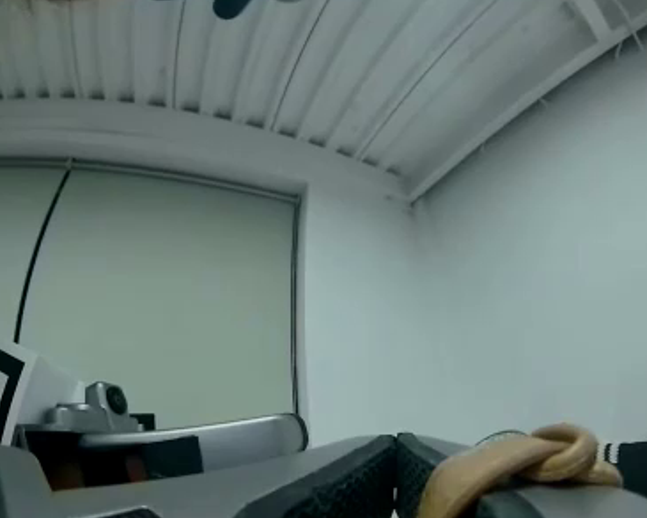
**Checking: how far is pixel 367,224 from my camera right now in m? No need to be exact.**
Around 2.5 metres

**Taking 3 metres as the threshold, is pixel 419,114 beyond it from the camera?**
Nope

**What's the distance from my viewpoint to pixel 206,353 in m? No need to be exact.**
Around 1.9 metres

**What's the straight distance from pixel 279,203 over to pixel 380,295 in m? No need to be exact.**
Around 1.3 metres

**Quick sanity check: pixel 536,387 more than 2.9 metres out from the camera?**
Nope

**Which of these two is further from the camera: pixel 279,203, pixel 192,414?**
Pixel 279,203

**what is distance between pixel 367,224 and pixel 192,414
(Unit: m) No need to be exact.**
Around 2.1 metres

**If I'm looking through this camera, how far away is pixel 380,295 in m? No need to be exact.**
Around 2.2 metres

